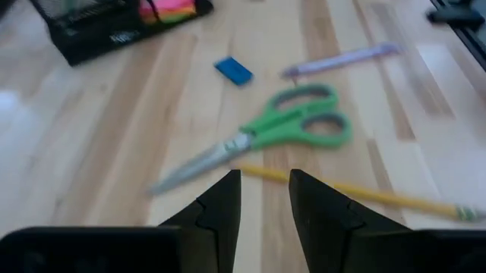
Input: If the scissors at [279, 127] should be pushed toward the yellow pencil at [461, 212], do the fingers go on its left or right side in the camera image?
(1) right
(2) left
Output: 2
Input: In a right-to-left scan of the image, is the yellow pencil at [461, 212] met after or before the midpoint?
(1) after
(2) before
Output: 2
